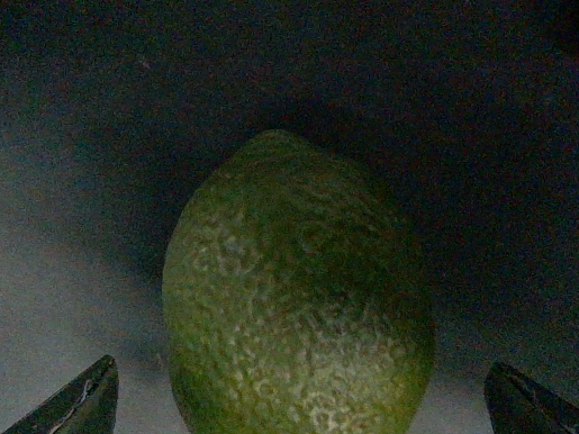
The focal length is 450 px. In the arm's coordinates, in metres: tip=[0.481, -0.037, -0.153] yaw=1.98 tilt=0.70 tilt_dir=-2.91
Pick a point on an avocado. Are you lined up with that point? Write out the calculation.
Avocado: pixel (298, 325)
Spot straight below the gripper: (299, 375)
Offset right in the picture: about -0.006 m
Offset up in the picture: about 0.009 m
Picture right, in the arm's axes = (cos(yaw), sin(yaw)) = (cos(1.98), sin(1.98)) = (-0.398, 0.917)
Picture up, in the arm's axes = (-sin(yaw), cos(yaw)) = (-0.917, -0.398)
Move = offset right * picture right + offset up * picture up = -0.006 * (-0.398, 0.917) + 0.009 * (-0.917, -0.398) = (-0.006, -0.009) m
New position = tip + move = (0.481, -0.037) + (-0.006, -0.009) = (0.475, -0.046) m
Distance to move = sqrt((-0.006)^2 + (-0.009)^2) = 0.011 m
Lined up (within 0.02 m)? 0.011 < 0.02, so yes
